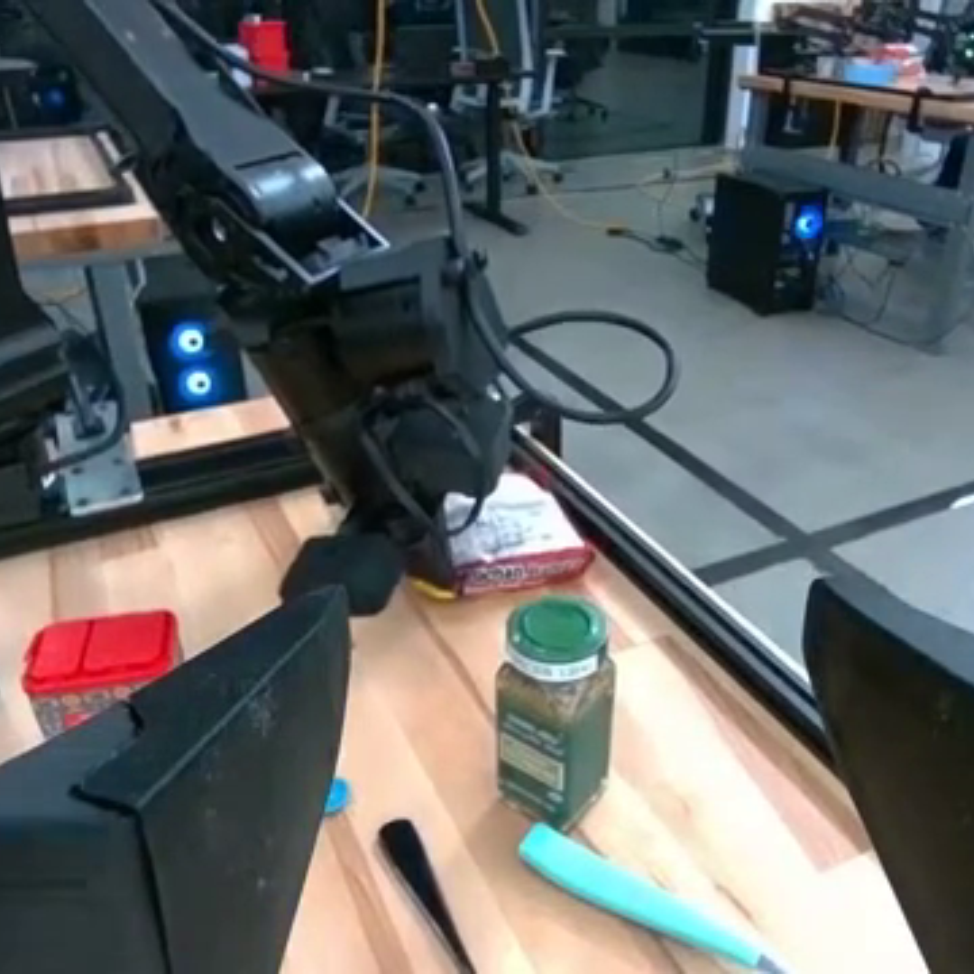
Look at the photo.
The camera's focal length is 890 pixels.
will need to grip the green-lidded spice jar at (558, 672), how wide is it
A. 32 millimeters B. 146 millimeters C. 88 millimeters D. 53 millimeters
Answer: D
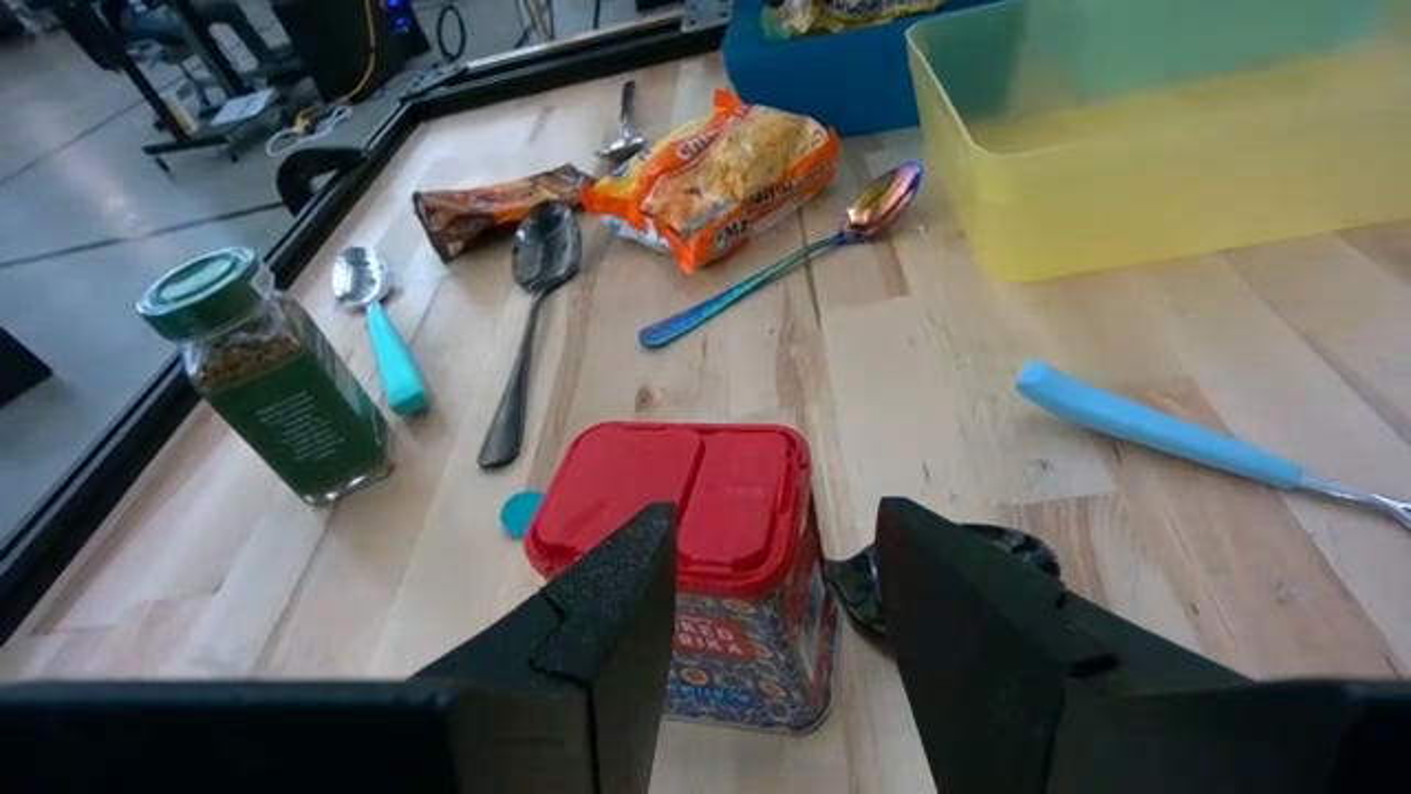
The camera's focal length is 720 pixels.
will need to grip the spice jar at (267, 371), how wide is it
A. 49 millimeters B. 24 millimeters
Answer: A
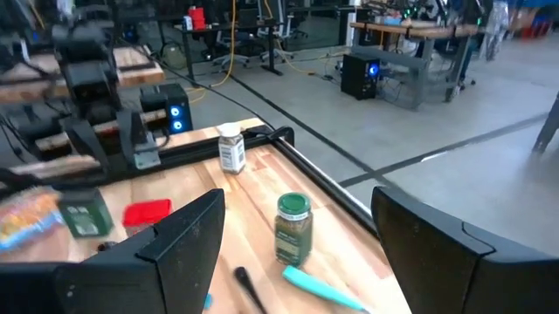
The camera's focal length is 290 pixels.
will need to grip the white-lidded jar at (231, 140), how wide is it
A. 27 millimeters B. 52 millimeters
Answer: B
